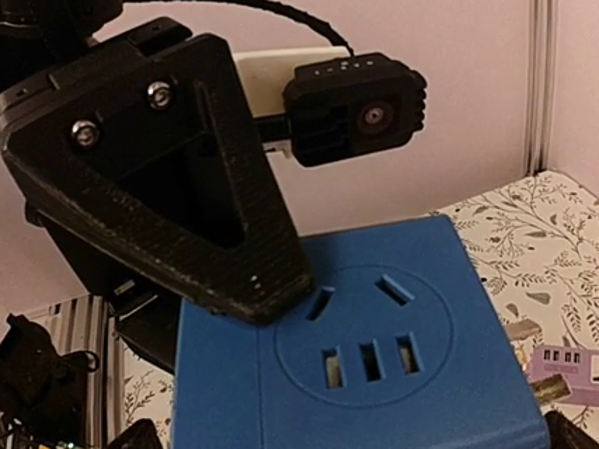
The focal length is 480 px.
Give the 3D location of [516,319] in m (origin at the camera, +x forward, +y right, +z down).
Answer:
(0.497, 0.244, 0.110)

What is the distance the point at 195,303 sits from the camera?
0.298ft

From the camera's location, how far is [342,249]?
9.7cm

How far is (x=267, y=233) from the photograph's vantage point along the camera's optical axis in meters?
0.10

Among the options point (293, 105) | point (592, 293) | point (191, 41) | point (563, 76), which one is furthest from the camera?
point (563, 76)

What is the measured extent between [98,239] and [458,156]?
2.255ft

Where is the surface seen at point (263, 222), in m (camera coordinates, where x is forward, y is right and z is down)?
(0.097, -0.007, 0.000)

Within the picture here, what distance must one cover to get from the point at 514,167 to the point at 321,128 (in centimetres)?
68.6

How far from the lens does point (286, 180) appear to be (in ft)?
2.15

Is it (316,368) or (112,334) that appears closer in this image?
(316,368)

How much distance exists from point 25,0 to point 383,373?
0.575ft

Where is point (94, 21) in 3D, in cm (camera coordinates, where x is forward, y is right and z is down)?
(16.9, -8.4, -8.0)

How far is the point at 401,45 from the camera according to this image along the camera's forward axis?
591 millimetres

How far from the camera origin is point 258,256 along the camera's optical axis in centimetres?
9.2

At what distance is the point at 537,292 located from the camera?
517 millimetres

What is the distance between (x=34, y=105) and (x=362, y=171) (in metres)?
0.60

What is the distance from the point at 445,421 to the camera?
66 millimetres

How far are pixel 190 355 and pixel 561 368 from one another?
43.1cm

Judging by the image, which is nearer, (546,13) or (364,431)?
(364,431)

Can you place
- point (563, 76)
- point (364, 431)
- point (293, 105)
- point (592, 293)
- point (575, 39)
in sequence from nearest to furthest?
point (364, 431), point (293, 105), point (592, 293), point (575, 39), point (563, 76)

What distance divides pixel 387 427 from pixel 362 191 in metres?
0.64

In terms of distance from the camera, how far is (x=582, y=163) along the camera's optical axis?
63.9cm

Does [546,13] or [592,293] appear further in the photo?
[546,13]
